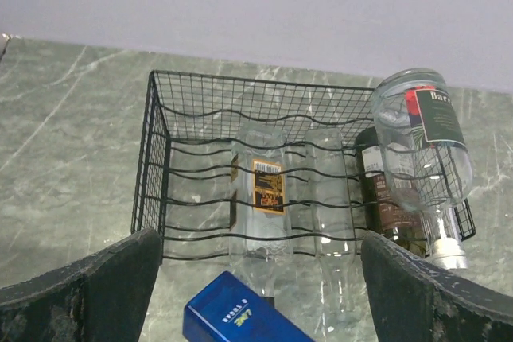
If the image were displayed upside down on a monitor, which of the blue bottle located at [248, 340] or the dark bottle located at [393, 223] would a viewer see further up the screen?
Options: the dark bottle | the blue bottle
the blue bottle
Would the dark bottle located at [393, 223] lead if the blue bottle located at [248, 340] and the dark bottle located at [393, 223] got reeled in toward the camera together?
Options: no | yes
no
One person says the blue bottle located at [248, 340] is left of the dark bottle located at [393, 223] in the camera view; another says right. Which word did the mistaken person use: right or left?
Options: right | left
right
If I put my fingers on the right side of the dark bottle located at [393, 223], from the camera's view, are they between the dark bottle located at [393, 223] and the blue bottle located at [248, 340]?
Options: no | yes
no
